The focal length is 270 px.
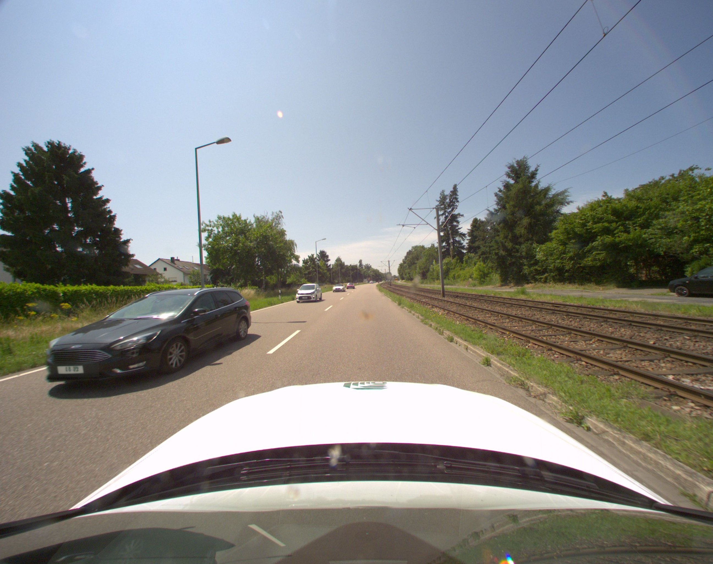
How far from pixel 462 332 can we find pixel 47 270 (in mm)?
32565

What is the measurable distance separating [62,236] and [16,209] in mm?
4745

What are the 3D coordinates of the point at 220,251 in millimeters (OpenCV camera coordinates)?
(-17908, -3611, 33944)

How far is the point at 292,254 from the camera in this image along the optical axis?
4362cm

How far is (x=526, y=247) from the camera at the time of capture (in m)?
27.5

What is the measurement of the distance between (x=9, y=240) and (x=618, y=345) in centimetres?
3661

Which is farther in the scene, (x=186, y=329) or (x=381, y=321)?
(x=381, y=321)

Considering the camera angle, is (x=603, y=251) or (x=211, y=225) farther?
(x=211, y=225)

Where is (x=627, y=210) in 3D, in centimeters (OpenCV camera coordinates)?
(1814, -467, 1817)

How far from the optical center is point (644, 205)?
17.5 m

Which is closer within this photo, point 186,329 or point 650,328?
point 186,329

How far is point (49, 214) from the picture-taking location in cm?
2254

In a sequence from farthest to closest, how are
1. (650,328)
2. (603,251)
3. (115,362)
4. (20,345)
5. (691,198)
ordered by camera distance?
(603,251) → (691,198) → (20,345) → (650,328) → (115,362)

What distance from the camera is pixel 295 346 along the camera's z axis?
249 inches

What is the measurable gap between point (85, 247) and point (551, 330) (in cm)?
3435

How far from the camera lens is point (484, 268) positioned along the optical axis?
40.2 metres

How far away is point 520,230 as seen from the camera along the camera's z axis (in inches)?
1140

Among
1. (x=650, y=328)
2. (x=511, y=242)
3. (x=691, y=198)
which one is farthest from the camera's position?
(x=511, y=242)

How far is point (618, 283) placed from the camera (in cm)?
1917

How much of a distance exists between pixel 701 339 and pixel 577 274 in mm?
20888

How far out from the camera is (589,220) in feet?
65.6

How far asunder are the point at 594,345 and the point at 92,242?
35.4m

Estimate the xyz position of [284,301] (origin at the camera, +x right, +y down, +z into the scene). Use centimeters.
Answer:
(-649, 171, 2241)
